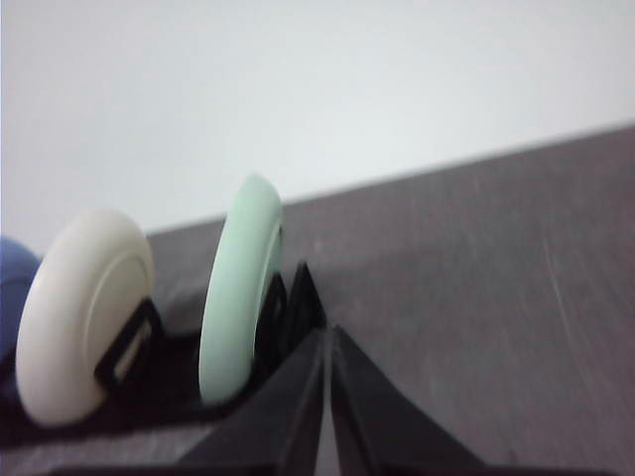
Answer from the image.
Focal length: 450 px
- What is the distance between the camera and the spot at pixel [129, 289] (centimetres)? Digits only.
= 43.7
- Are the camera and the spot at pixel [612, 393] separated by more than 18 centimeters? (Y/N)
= Y
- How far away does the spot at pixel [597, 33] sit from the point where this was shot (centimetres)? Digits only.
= 65.7
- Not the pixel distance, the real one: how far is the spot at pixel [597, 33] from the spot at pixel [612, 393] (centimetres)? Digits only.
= 56.4
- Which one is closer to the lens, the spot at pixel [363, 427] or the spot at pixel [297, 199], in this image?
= spot at pixel [363, 427]
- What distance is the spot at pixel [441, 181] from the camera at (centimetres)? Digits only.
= 70.5
